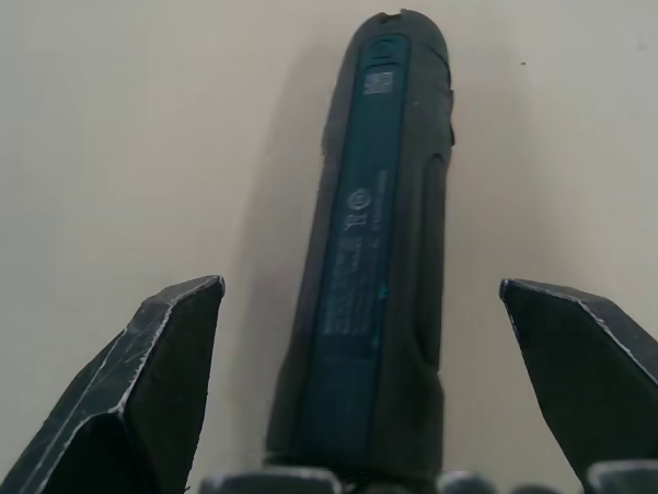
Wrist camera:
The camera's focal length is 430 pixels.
> Order pixel [280, 82] and the screwdriver @ [374, 255] by distance to the camera: which is closest?
screwdriver @ [374, 255]
> Which object has the greater depth, pixel [399, 78] or pixel [188, 408]?
pixel [399, 78]
> So which is further, pixel [233, 203] or pixel [425, 239]?
pixel [233, 203]
> Find the distance between pixel [359, 371] and the camera. I need it in millimeters. Digits only.
77
> depth of pixel [232, 218]
I need it in millimeters. Digits only.
139
> Distance of pixel [425, 239] relative to the screwdriver @ [374, 255], in millimeters? Digits only.
12
> Give the 3D distance separating pixel [399, 78] and pixel [188, 408]. I need it in millimeters. Digits only.
91
> How far off is pixel [232, 218] from pixel [280, 82], in millimeters? Digits only.
59
